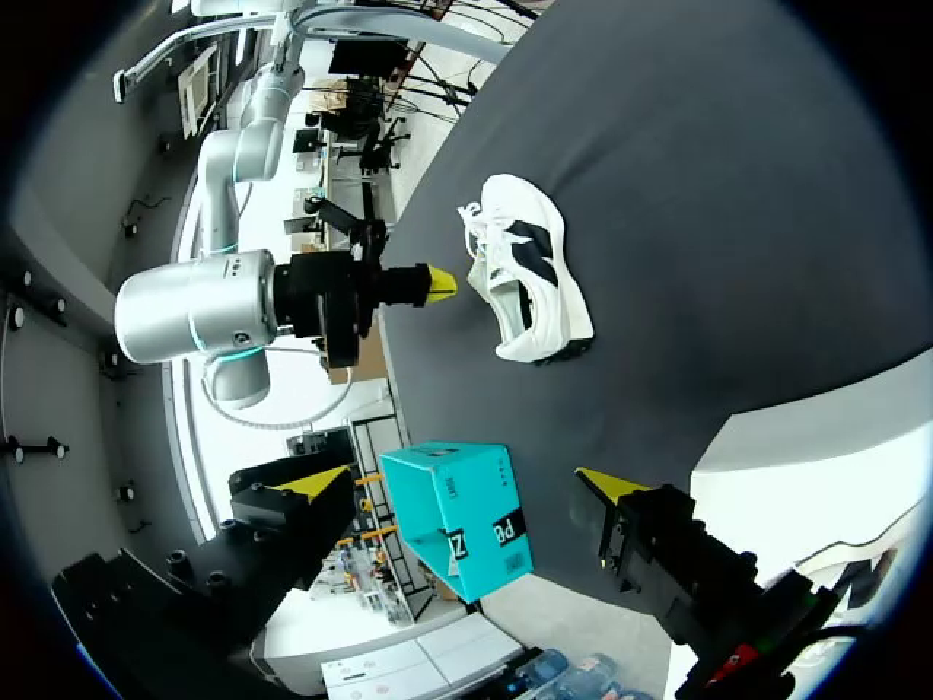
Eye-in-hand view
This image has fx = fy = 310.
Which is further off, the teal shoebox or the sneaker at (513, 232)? the teal shoebox
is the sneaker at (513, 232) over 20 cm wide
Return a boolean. false
